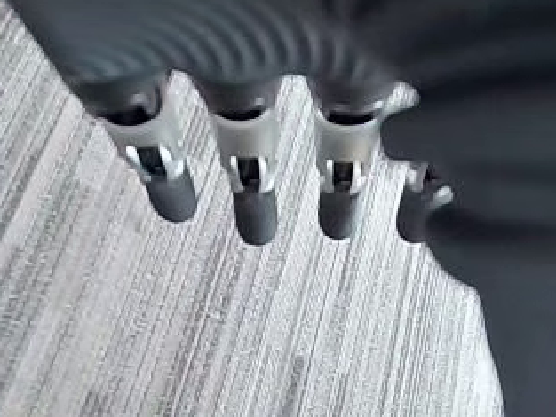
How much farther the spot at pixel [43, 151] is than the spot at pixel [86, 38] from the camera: 52.5cm.
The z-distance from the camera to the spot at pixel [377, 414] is 68.2cm.
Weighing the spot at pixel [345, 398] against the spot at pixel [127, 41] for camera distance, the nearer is the spot at pixel [127, 41].
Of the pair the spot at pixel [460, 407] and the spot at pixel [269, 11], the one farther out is the spot at pixel [460, 407].
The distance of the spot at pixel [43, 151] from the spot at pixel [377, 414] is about 51.7cm.
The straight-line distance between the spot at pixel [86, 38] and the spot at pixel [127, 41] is 0.6cm.
